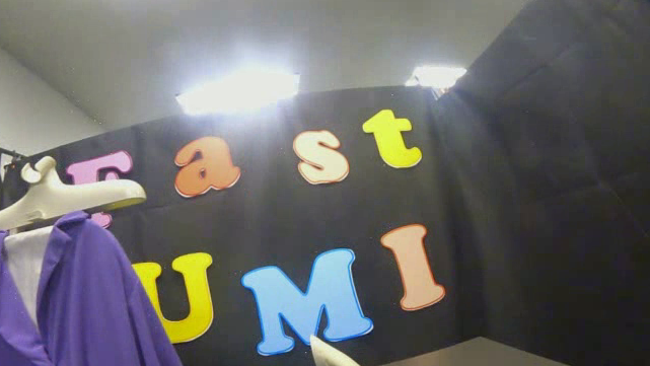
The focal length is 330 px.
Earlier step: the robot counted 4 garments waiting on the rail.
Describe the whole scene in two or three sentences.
A purple garment hangs on a white hanger at the left, in front of a black backdrop decorated with large colourful letters. The letters spell "Fast UMI" over two rows, with the F partly hidden by the hanger. Bright lights shine from the ceiling above, and a white pointed tip pokes in at the bottom edge.
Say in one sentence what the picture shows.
It shows a piece of purple clothing on a hanger beside a black wall covering with big, bright letters on it, under bright ceiling lights.
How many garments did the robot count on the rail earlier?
4 garments
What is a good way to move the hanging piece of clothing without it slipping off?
Lift it by the hanger, keeping it level
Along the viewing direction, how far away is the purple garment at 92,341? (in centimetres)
I'd say 32.2 centimetres.
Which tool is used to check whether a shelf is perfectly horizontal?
A spirit level
